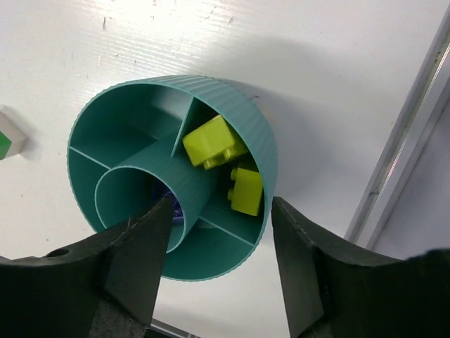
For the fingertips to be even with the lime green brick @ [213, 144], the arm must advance three centimetres.
